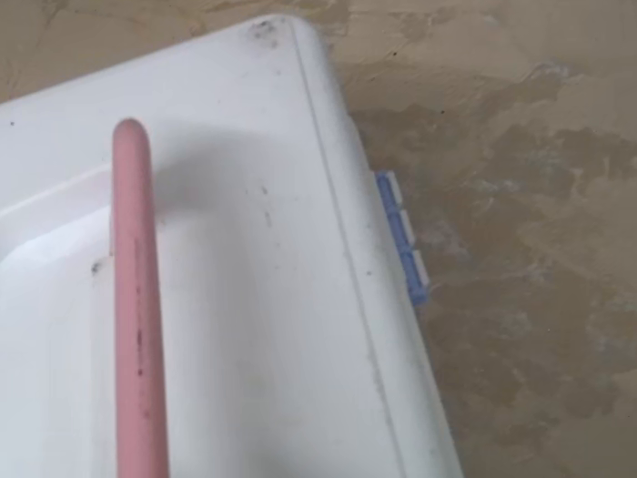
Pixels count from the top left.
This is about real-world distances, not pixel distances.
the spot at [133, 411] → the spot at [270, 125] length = 97 millimetres
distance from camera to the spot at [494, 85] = 349 millimetres
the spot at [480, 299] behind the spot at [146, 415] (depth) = 187 millimetres
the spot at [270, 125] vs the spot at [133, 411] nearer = the spot at [133, 411]
